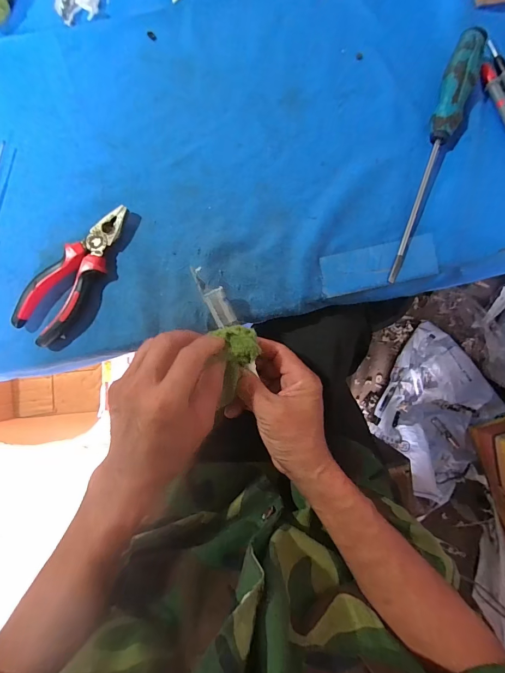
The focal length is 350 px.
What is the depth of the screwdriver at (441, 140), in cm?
34.1
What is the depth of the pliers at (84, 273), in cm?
35.7
